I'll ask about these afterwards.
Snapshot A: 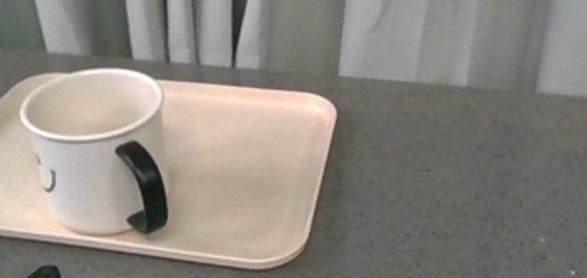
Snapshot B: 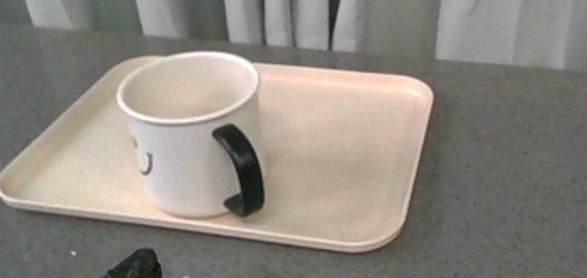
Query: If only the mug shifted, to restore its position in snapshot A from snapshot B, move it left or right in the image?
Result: left
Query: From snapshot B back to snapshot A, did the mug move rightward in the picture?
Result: no
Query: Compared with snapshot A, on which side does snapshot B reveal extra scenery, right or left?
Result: left
